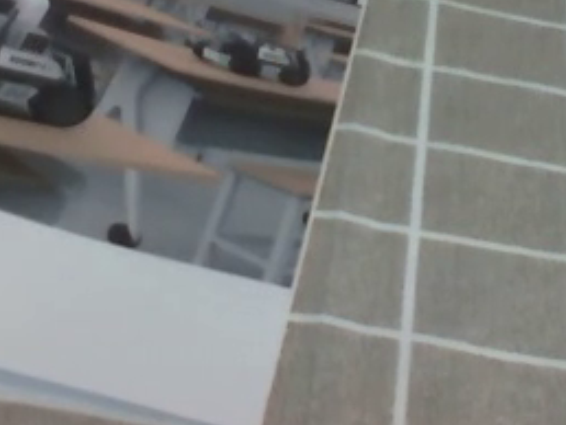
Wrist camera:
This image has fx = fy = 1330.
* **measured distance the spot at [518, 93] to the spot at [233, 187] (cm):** 10.6
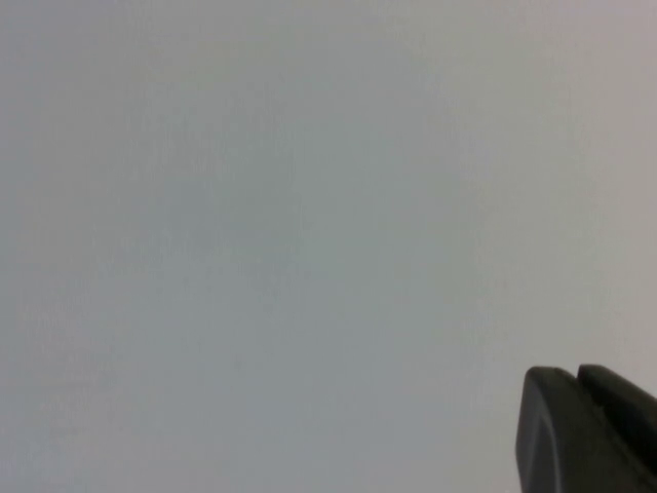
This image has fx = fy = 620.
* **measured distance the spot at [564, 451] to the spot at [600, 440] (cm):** 0.5
